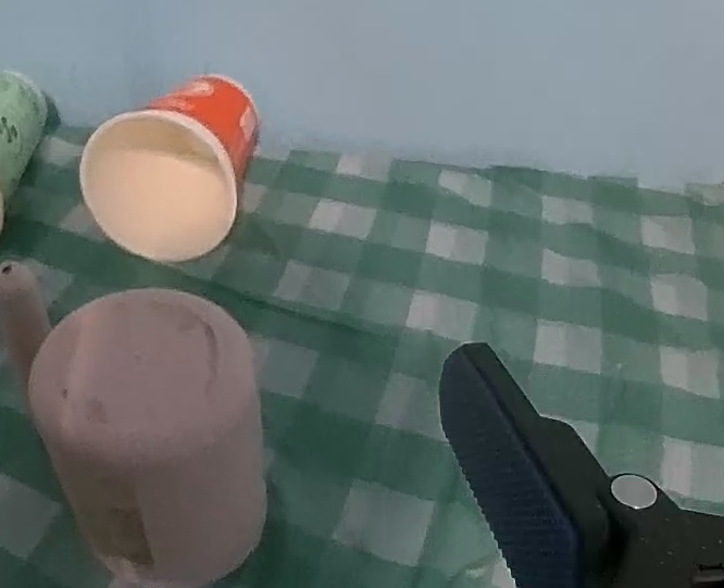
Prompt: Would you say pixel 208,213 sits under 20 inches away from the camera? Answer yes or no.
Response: yes

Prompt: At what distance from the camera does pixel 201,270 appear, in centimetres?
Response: 35.3 centimetres

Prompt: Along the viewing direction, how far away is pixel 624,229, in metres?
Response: 0.401 metres

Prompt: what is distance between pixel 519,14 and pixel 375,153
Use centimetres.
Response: 13.5 centimetres

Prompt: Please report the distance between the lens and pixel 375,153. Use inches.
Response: 17.5 inches

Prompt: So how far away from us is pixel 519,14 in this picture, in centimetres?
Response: 37.1 centimetres

